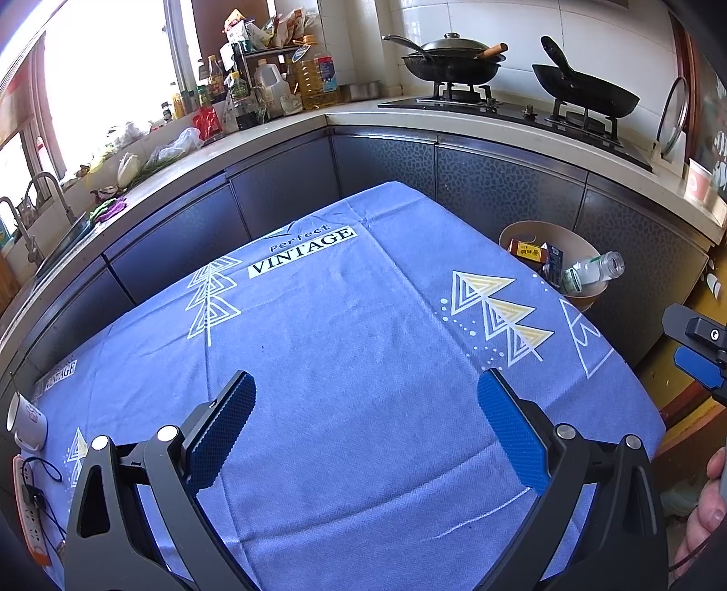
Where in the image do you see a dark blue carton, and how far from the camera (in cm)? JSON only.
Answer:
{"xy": [554, 266], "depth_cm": 39.4}

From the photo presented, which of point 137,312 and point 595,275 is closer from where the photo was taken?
point 595,275

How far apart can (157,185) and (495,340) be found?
808mm

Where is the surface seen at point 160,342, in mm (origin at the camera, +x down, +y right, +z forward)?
(64, -298, 324)

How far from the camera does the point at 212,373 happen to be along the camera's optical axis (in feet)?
0.917

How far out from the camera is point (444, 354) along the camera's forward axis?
26.5 centimetres

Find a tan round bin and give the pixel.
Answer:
(586,291)

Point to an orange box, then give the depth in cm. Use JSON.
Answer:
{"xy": [529, 250], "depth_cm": 35.3}

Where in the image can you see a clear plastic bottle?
[595, 268]

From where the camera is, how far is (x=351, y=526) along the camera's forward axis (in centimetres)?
17.0

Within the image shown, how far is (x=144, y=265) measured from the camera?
21.09 inches

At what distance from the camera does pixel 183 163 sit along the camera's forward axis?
0.659 m

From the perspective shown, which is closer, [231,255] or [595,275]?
[595,275]

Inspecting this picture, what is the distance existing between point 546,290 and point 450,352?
0.150 metres

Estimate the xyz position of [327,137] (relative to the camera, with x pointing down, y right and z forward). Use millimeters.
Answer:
(-535, -125, 818)

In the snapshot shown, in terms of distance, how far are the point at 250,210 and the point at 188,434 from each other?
2.566 ft

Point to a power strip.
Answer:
[30,508]

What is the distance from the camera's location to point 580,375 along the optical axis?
0.218m

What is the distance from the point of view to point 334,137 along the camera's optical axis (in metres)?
0.814

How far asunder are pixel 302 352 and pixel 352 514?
17.2cm

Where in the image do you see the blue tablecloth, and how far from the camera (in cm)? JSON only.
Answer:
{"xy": [341, 318], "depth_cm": 31.2}

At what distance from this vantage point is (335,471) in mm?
204

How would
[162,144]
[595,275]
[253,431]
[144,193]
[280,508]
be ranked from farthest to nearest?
[162,144]
[144,193]
[595,275]
[253,431]
[280,508]
